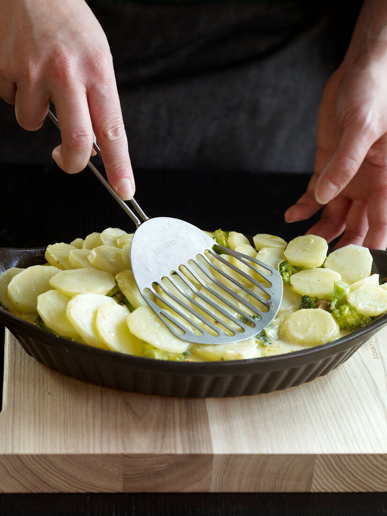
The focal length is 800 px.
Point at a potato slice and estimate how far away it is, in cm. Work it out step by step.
Pixel: (226, 351)
Endpoints: (190, 353), (257, 348)
Apparent span = √((257 − 190)² + (353 − 348)²) = 67 px
Real span ≈ 4.5 cm
Distance from the camera = focal length × real span ÷ apparent span = 800 × 4.5 ÷ 67 = 53.7 cm
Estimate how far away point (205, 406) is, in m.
0.557
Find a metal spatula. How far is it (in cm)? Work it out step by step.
Pixel: (198, 278)
Endpoints: (47, 115), (260, 330)
Apparent span = √((260 − 47)² + (330 − 115)²) = 303 px
Real span ≈ 21.8 cm
Distance from the camera = focal length × real span ÷ apparent span = 800 × 21.8 ÷ 303 = 57.6 cm
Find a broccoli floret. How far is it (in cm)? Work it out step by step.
Pixel: (349, 318)
Endpoints: (331, 310), (367, 324)
Apparent span = √((367 − 331)² + (324 − 310)²) = 39 px
Real span ≈ 2.7 cm
Distance from the camera = focal length × real span ÷ apparent span = 800 × 2.7 ÷ 39 = 55.4 cm
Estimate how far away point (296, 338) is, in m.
0.553
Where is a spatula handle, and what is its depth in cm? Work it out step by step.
Pixel: (107, 184)
Endpoints: (49, 109), (140, 223)
Apparent span = √((140 − 49)² + (223 − 109)²) = 146 px
Real span ≈ 11.0 cm
Distance from the camera = focal length × real span ÷ apparent span = 800 × 11.0 ÷ 146 = 60.3 cm
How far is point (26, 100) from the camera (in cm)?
58.0
